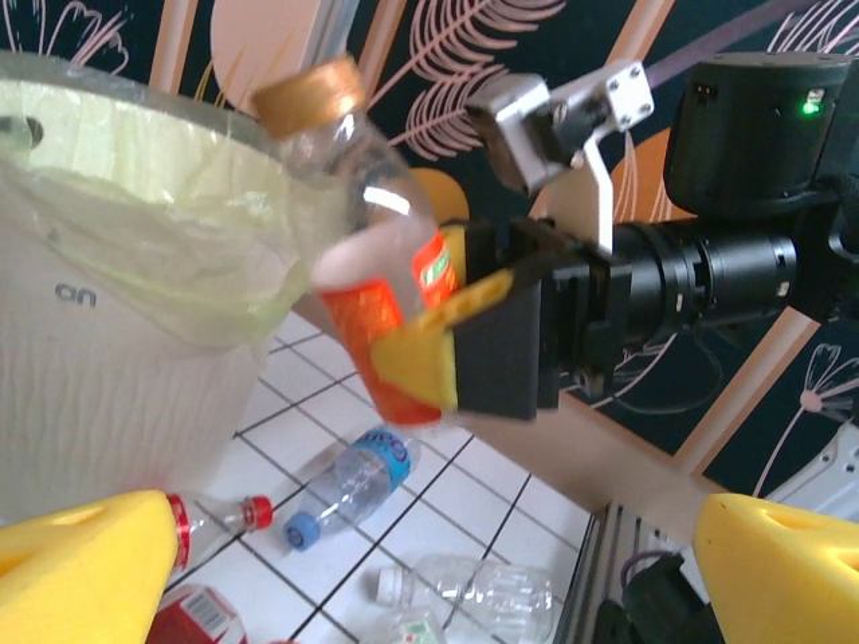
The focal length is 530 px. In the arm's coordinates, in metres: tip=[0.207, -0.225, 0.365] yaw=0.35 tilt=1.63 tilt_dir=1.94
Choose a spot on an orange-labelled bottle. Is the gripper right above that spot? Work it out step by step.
Orange-labelled bottle: pixel (376, 255)
Going straight down, the gripper lands: below the picture
Gap right in the picture ≈ -0.025 m
Gap up in the picture ≈ 0.122 m
Picture right, in the arm's axes = (cos(yaw), sin(yaw)) = (cos(0.35), sin(0.35)) = (0.939, 0.343)
Picture up, in the arm's axes = (-sin(yaw), cos(yaw)) = (-0.343, 0.939)
Move = gap right * picture right + gap up * picture up = -0.025 * (0.939, 0.343) + 0.122 * (-0.343, 0.939) = (-0.065, 0.106) m
Target = tip + move = (0.207, -0.225) + (-0.065, 0.106) = (0.142, -0.119) m
Length of the move = sqrt((-0.065)^2 + 0.106^2) = 0.124 m
Lined up (within 0.02 m)? 0.124 >= 0.02, so no
